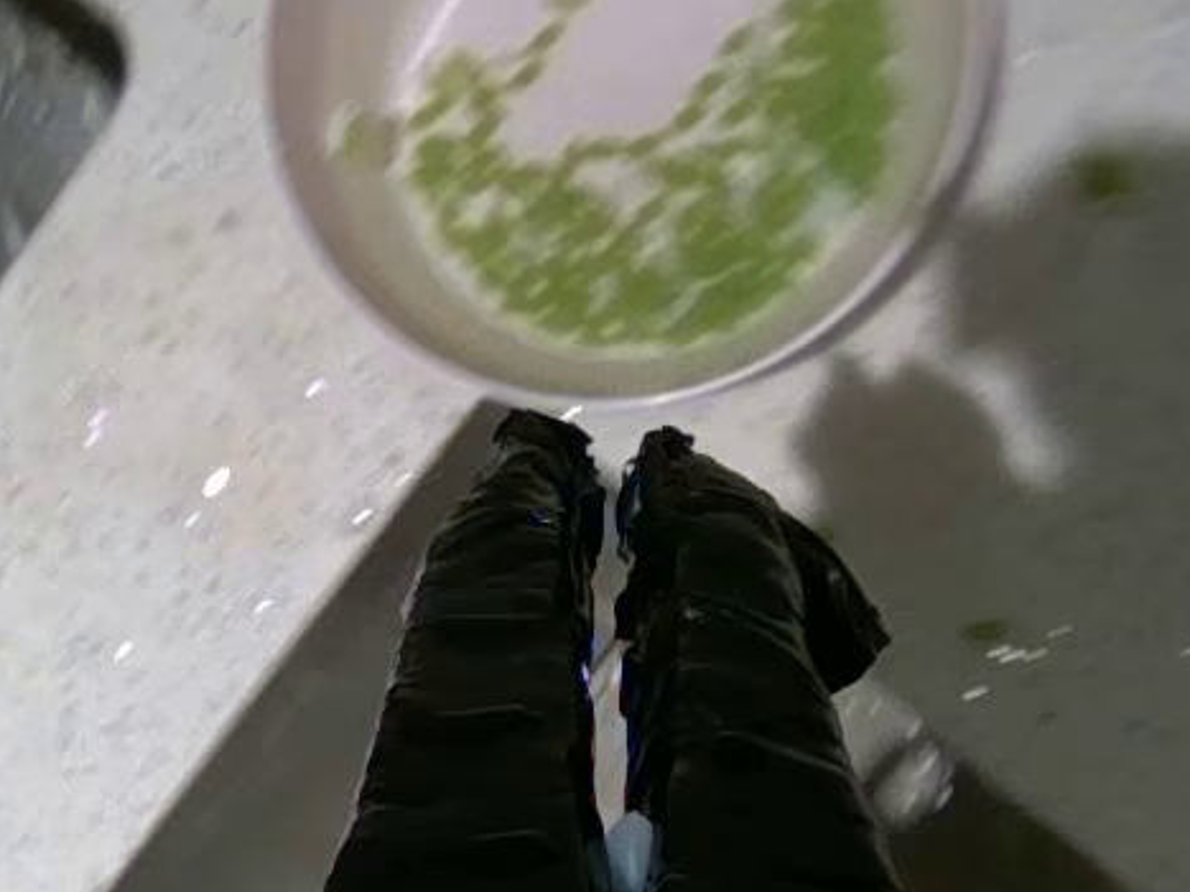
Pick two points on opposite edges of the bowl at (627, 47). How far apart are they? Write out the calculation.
Physical size ≈ 12.9 cm
Endpoints: (268, 47), (1000, 47)
Size in pixels = 1000 - 268 = 732 px
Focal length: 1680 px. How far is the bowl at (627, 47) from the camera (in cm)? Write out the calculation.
Depth = focal length · physical size / size in pixels = 1680 · 12.9 / 732 = 29.6 cm
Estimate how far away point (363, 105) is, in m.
0.317
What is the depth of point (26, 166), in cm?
57.1
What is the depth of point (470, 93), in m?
0.322
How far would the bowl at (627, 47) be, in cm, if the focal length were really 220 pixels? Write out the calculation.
Depth = focal length · physical size / size in pixels = 220 · 12.9 / 732 = 3.9 cm
